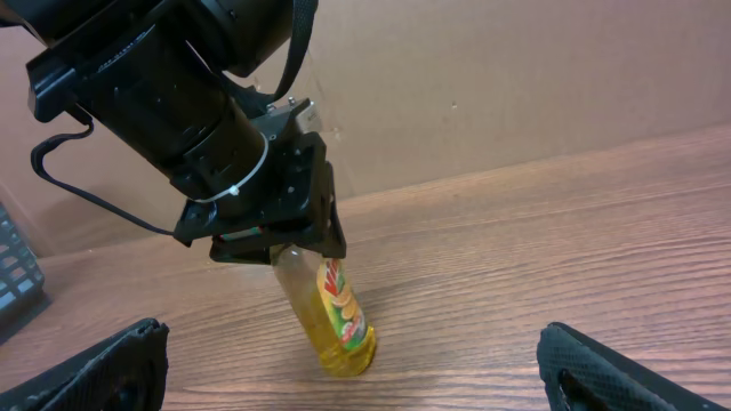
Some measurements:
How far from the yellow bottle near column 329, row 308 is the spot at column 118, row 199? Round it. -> About 68 centimetres.
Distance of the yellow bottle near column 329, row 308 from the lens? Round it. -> The yellow bottle near column 329, row 308 sits about 29 centimetres away.
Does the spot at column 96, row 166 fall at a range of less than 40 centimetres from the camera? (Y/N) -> N
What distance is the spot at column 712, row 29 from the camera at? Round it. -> About 48 centimetres.
